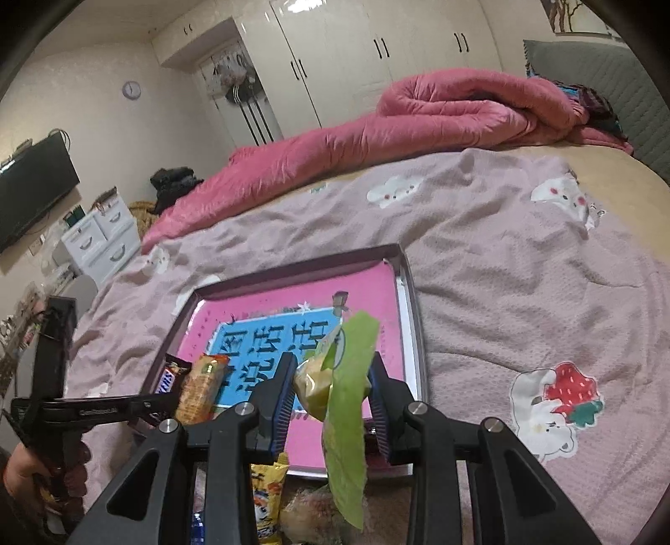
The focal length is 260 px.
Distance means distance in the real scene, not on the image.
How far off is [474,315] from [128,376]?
475mm

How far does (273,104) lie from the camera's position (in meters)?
1.994

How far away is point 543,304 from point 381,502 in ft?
0.675

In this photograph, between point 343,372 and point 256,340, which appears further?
point 256,340

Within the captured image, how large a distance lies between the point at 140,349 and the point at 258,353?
237 mm

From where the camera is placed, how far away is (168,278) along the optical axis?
0.464 m

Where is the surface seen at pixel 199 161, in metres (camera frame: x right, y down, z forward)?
(-1.495, -1.493, 2.350)

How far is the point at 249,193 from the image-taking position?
0.626m

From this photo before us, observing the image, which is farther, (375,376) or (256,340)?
(256,340)

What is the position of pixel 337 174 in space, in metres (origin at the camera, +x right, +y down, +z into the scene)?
(0.014, -0.322, 0.645)

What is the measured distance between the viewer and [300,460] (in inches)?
6.46

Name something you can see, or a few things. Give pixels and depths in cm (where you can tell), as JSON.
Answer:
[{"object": "yellow snack packet", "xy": [268, 499], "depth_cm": 11.1}, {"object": "bed", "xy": [524, 273], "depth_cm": 19.5}, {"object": "green-wrapped snack", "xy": [346, 403]}]

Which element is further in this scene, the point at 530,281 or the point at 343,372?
the point at 530,281

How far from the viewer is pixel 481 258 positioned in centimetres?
21.9

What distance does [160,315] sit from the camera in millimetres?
372

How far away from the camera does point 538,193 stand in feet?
0.798

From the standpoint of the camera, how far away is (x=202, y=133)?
92.86 inches

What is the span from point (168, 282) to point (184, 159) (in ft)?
8.182
